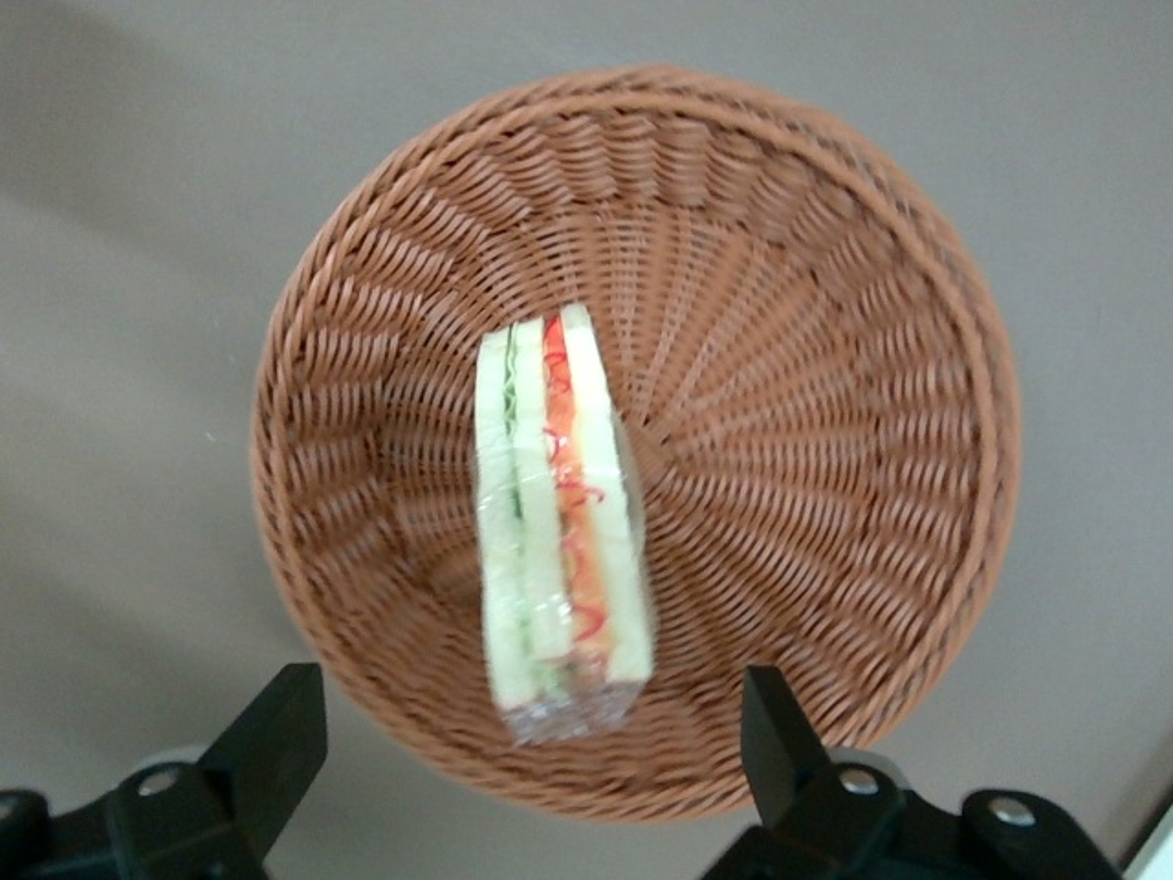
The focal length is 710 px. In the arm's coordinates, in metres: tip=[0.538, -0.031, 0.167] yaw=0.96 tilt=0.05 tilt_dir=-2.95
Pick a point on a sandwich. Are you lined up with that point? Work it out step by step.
Sandwich: pixel (559, 516)
Going straight down, the gripper lands at: (556, 602)
Gap right in the image ~ 0.001 m
Gap up in the image ~ 0.021 m
Image right, in the arm's axes = (cos(yaw), sin(yaw)) = (cos(0.96), sin(0.96)) = (0.574, 0.819)
Image up, in the arm's axes = (-sin(yaw), cos(yaw)) = (-0.819, 0.574)
Move = gap right * image right + gap up * image up = 0.001 * (0.574, 0.819) + 0.021 * (-0.819, 0.574) = (-0.017, 0.013) m
New position = tip + move = (0.538, -0.031) + (-0.017, 0.013) = (0.521, -0.018) m
Length of the move = sqrt((-0.017)**2 + 0.013**2) = 0.021 m
Lined up (within 0.02 m)? 0.021 >= 0.02, so no
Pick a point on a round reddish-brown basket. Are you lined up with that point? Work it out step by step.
Round reddish-brown basket: pixel (825, 367)
Going straight down, the gripper lands at: (556, 602)
Gap right in the image ~ 0.107 m
Gap up in the image ~ 0.067 m
Image right, in the arm's axes = (cos(yaw), sin(yaw)) = (cos(0.96), sin(0.96)) = (0.574, 0.819)
Image up, in the arm's axes = (-sin(yaw), cos(yaw)) = (-0.819, 0.574)
Move = gap right * image right + gap up * image up = 0.107 * (0.574, 0.819) + 0.067 * (-0.819, 0.574) = (0.007, 0.126) m
New position = tip + move = (0.538, -0.031) + (0.007, 0.126) = (0.545, 0.095) m
Length of the move = sqrt(0.007**2 + 0.126**2) = 0.126 m
Lined up (within 0.02 m)? 0.126 >= 0.02, so no
